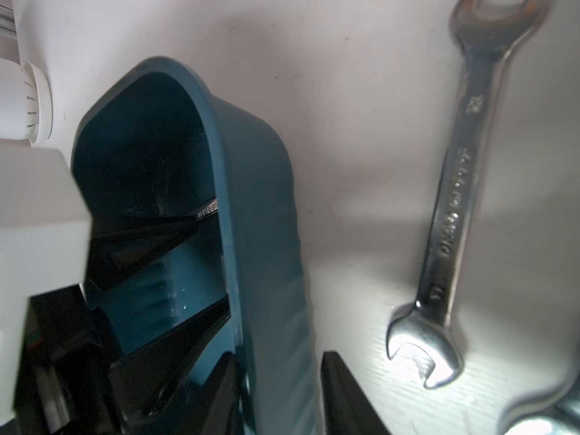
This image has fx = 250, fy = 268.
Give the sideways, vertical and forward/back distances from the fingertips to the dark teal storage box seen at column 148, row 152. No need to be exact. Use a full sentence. Head 4 in to the left, 2 in up and 5 in forward.
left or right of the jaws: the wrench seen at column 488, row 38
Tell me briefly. The answer is right.
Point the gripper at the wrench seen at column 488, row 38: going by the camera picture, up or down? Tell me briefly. Up, as the camera sees it.
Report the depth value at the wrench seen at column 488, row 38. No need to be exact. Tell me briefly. I'd say 3 in.
